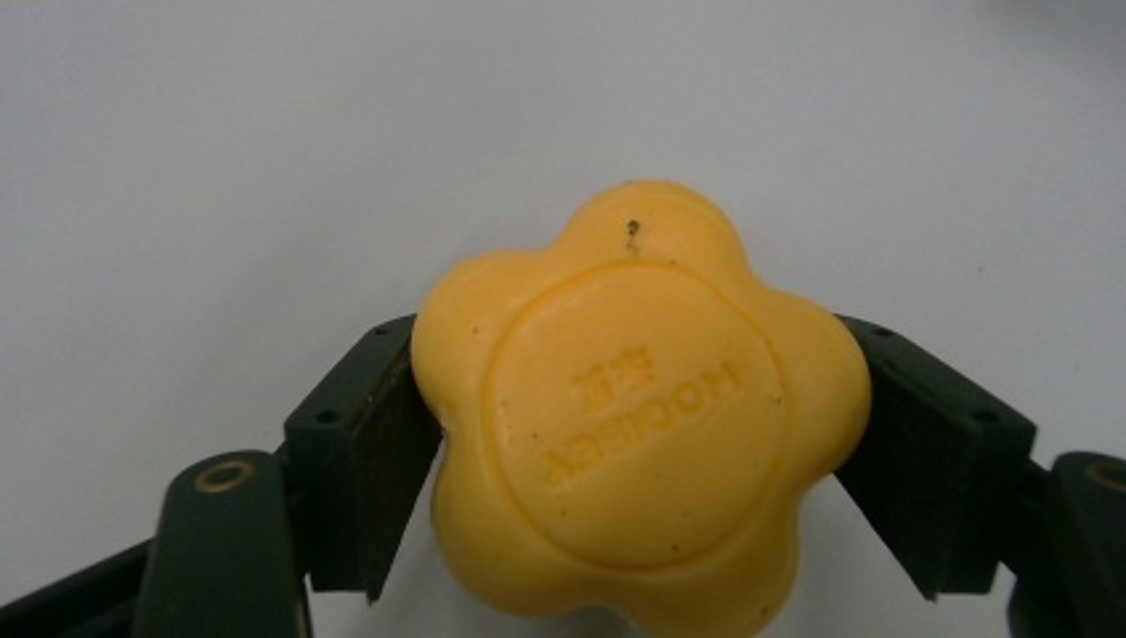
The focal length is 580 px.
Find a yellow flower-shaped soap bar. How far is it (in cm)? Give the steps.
Location: (643, 386)
Endpoints: (434, 410), (867, 410)
Size in the image = 867 - 434 = 433 px
Real size: about 5.5 cm
Depth = focal length * real size / size in the image = 580 * 5.5 / 433 = 7.4 cm
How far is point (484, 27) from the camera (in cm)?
14.8
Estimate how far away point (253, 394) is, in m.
0.121
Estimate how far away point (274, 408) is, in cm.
12.0
